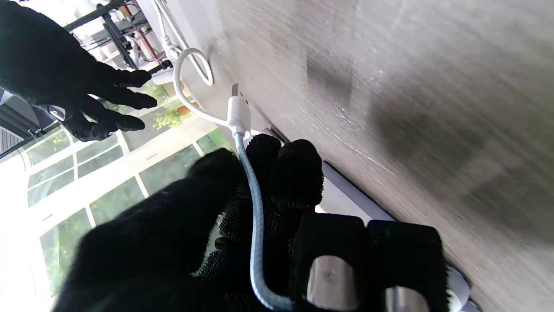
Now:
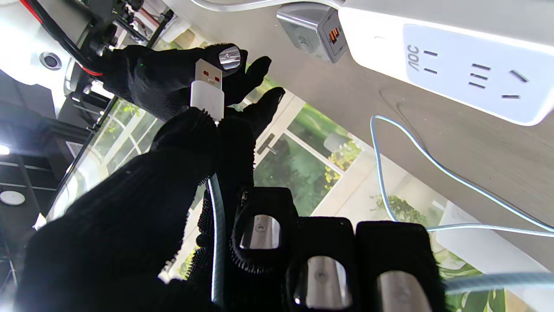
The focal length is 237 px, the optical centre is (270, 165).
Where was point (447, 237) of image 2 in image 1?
out of view
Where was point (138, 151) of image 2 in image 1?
[75, 174]
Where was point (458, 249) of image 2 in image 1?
out of view
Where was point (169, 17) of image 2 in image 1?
[166, 64]
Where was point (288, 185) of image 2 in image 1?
hidden
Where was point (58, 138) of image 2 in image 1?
out of view
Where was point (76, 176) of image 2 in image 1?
out of view
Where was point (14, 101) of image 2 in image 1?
out of view
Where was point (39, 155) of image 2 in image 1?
out of view
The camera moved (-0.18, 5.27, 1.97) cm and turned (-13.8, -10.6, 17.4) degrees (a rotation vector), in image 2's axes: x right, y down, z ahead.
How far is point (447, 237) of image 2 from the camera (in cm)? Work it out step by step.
Match in image 1: out of view, so can't triangulate
Estimated depth ~ 44.6 cm
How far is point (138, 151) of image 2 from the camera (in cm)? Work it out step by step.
Match in image 1: (75, 174)
Lens distortion: small
With the camera's turn undone = (75, 174) rotated by (13.8, 10.6, -17.4) degrees = (142, 165)
Parallax in y = 165 - 151 = 14 px
Pixels from centre = 165 - 165 = 0 px
Depth = (focal length * move down - pixels from centre * move ahead) / parallax = (237 * 5.27 - 0 * 1.97) / 14 = (1248.99 - 0) / 14 = 1248.99 / 14 = 89.2 cm
